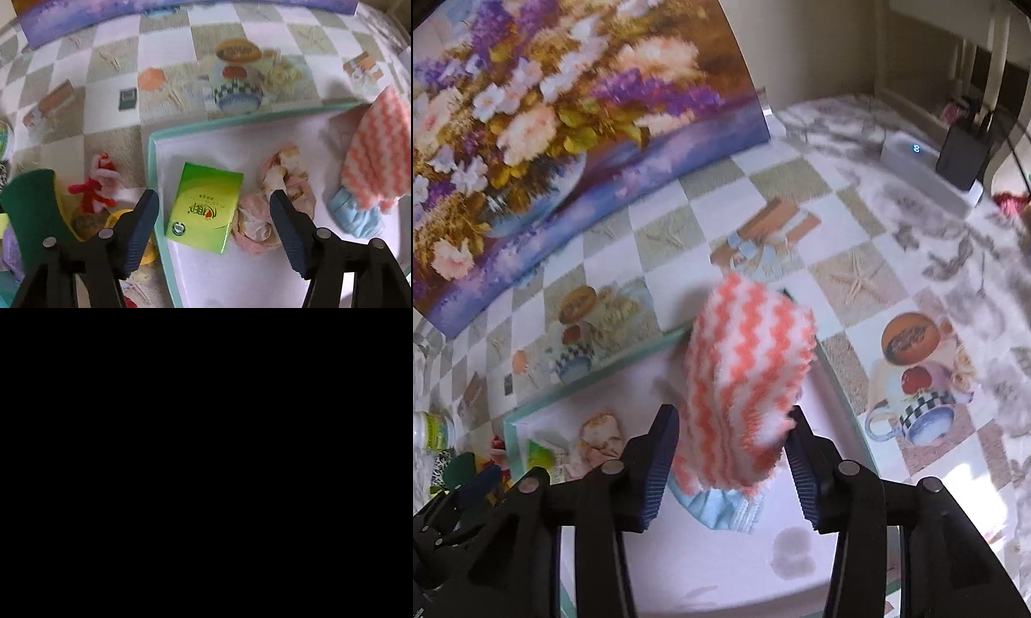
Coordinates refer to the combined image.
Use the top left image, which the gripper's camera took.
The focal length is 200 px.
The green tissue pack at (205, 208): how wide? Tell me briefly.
Roughly 46 mm.

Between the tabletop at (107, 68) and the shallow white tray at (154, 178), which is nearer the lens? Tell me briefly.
the shallow white tray

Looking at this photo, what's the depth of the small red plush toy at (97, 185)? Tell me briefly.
151 mm.

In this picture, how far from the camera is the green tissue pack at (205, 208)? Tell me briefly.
Roughly 143 mm.

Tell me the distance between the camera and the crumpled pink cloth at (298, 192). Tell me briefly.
Somewhere near 150 mm.

